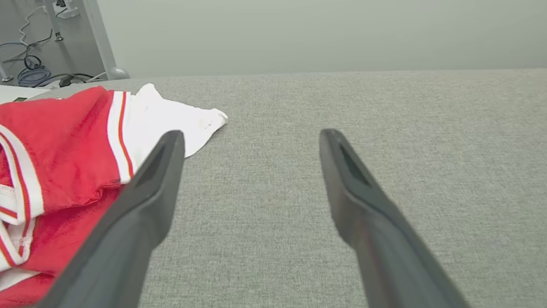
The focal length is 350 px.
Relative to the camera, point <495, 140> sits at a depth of 33.5 cm.
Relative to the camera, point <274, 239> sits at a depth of 25.6 cm.
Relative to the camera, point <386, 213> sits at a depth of 7.8 cm.
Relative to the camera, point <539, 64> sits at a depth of 68.0 cm.
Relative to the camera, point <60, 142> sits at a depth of 25.9 cm.
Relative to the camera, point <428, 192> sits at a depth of 28.9 cm.
